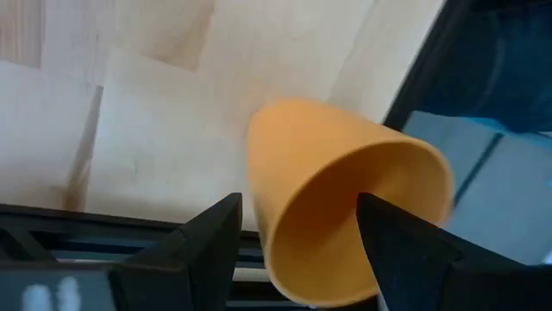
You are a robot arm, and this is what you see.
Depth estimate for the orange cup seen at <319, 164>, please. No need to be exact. about 92 millimetres
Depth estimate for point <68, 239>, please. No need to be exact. about 167 millimetres
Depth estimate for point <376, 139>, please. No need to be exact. about 92 millimetres
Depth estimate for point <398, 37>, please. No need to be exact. about 200 millimetres
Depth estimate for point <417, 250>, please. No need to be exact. about 69 millimetres
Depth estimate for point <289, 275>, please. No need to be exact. about 114 millimetres
